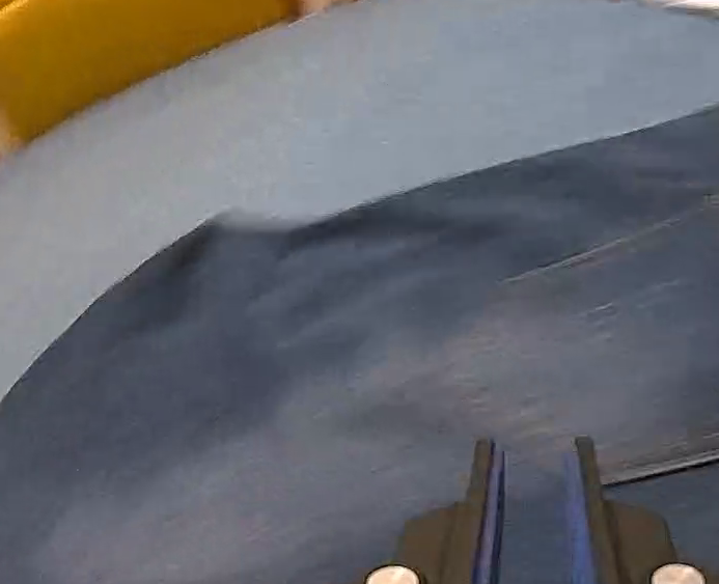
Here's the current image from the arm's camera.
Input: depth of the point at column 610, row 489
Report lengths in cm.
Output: about 17 centimeters
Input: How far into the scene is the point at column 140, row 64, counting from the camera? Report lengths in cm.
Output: about 156 centimeters
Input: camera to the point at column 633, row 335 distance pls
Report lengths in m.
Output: about 0.22 meters
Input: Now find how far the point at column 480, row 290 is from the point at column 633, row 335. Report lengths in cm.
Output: about 7 centimeters
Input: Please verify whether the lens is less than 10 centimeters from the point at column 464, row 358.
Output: no
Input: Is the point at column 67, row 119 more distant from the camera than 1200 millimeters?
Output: yes
